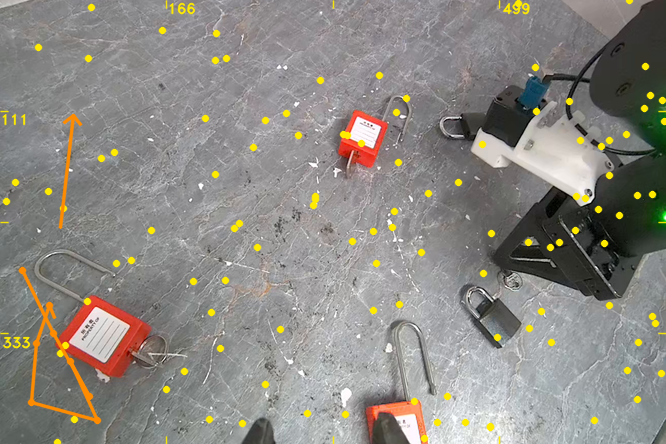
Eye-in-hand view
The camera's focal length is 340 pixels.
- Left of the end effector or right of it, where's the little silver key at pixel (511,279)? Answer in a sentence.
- The little silver key at pixel (511,279) lies to the gripper's right.
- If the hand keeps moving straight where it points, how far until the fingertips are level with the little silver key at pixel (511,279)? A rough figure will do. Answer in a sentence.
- Along where the gripper points, the separation between its tips and the little silver key at pixel (511,279) is 22 centimetres.
